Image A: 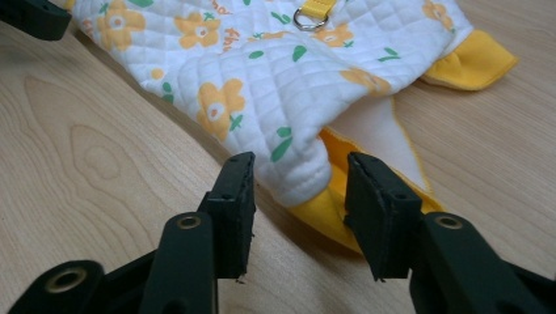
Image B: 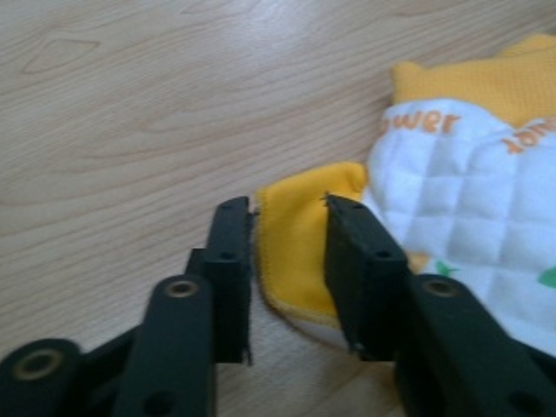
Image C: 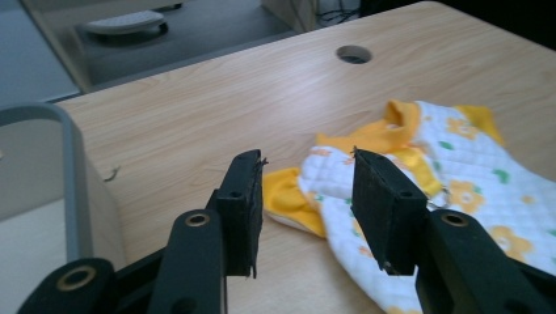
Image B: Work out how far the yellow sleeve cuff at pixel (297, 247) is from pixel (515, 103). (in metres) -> 0.069
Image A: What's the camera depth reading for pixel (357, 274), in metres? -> 0.114
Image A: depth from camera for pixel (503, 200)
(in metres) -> 0.133
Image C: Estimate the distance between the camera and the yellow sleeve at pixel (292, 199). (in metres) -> 0.222
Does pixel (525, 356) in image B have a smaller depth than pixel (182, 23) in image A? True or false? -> True.
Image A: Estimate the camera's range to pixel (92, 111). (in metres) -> 0.158
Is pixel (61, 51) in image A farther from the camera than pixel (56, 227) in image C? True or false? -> False.
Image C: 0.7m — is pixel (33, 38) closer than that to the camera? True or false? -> False.
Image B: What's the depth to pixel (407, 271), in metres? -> 0.073
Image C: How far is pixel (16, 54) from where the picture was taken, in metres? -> 0.925
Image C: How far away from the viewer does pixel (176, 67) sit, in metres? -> 1.290
